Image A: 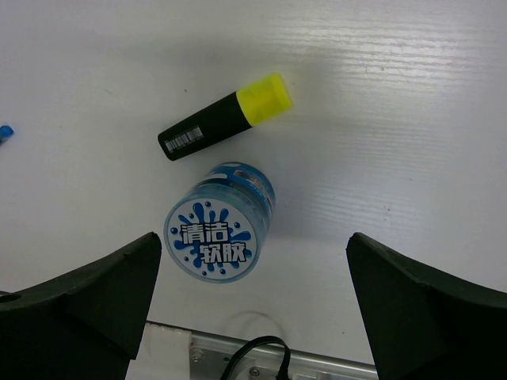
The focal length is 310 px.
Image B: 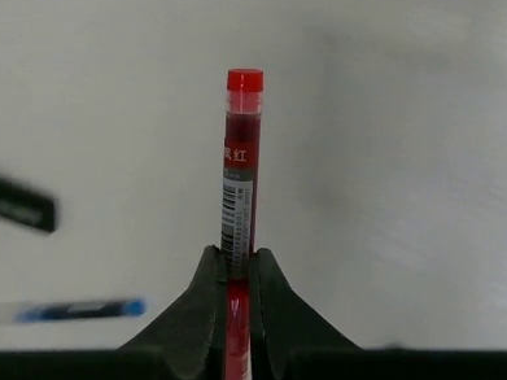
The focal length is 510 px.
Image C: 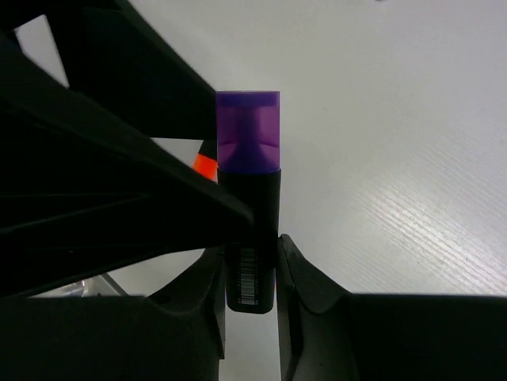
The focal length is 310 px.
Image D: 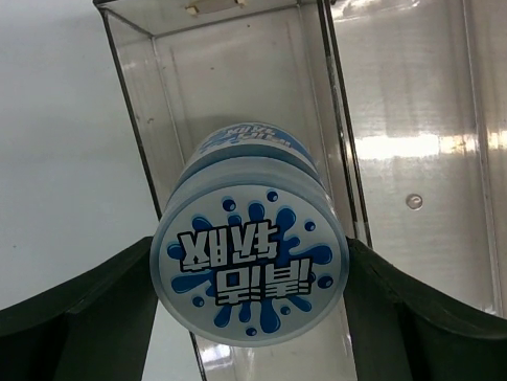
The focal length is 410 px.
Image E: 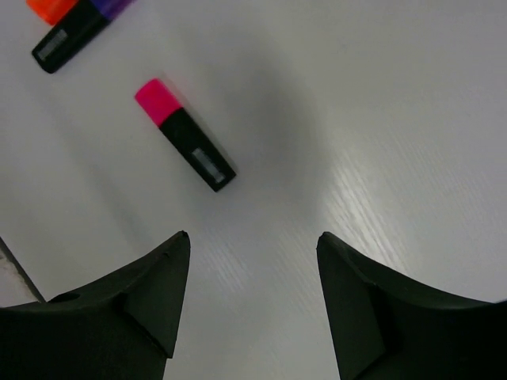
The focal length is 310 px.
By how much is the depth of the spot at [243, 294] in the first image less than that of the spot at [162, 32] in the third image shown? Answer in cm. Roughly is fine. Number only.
8
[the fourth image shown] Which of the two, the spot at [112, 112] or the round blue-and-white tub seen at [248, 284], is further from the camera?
spot at [112, 112]
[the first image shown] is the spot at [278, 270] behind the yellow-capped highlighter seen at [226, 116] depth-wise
yes
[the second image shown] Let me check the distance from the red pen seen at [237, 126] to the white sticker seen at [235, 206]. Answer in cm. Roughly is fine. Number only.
2
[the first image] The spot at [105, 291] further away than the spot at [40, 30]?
no
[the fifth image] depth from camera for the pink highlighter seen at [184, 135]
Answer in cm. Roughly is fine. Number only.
25
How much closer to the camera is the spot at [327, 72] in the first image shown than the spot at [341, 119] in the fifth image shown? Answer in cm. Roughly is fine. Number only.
4
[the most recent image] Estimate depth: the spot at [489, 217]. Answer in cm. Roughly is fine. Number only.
25
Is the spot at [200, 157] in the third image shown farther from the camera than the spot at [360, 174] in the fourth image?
yes
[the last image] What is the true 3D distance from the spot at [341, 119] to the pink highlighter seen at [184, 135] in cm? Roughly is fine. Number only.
13
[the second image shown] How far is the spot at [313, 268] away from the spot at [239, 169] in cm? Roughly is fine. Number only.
14
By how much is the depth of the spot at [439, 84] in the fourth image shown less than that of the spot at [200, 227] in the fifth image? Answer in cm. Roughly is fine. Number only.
8
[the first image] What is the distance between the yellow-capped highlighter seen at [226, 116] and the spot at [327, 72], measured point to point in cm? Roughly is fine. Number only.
8
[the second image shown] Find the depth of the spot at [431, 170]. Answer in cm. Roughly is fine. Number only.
23
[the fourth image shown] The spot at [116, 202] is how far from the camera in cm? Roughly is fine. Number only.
22
